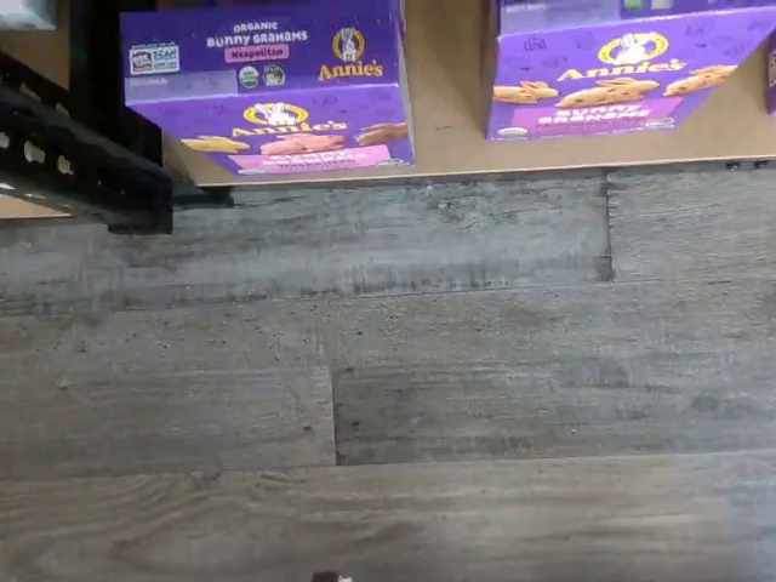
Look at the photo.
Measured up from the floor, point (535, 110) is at 15 centimeters.
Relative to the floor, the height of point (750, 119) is 7 centimeters.
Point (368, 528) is 0 centimeters above the floor.
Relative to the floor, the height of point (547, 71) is 22 centimeters.
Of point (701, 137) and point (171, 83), point (171, 83) is higher.
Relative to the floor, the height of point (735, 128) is 7 centimeters.
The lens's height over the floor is 62 centimeters.
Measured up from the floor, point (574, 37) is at 26 centimeters.
